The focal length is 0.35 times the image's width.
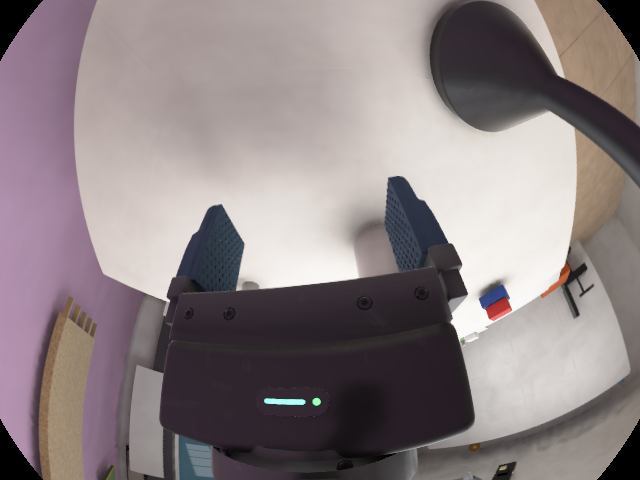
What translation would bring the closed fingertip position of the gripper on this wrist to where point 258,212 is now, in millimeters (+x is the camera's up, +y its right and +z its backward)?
(8, -46, -57)

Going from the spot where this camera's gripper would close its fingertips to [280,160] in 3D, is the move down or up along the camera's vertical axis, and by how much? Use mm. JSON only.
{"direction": "up", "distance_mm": 42}

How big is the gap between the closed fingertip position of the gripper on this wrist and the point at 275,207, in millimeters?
63

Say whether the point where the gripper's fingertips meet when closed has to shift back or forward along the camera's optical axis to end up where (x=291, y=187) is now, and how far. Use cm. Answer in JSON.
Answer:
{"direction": "forward", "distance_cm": 3.9}

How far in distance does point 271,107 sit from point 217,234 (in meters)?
0.085

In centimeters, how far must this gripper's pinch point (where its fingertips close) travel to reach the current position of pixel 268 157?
5.5

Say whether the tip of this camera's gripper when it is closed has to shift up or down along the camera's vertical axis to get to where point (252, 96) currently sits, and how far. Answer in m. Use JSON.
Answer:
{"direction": "up", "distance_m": 0.074}

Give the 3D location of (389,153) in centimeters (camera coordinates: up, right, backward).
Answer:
(6.4, 5.1, -14.9)

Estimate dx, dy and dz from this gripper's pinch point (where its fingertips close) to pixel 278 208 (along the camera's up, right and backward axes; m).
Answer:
(0.011, -0.028, -0.055)

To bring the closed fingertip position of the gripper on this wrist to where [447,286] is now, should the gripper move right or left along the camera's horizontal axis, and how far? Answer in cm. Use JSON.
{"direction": "right", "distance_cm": 5.2}

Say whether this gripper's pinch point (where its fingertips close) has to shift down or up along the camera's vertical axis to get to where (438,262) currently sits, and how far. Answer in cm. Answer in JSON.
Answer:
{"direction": "down", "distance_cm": 2.4}

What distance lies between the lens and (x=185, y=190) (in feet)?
0.531

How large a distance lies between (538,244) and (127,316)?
2514mm

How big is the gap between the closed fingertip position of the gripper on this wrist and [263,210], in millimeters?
70

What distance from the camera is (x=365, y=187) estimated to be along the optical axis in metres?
0.172

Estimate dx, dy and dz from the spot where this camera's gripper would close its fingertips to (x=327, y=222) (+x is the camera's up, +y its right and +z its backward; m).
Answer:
(0.000, 0.015, -0.070)

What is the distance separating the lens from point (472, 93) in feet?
0.284

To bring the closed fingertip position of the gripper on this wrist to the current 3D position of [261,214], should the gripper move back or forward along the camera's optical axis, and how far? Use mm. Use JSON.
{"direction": "forward", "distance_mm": 59}

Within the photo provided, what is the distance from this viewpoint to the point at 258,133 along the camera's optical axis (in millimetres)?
133

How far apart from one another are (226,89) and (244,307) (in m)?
0.127
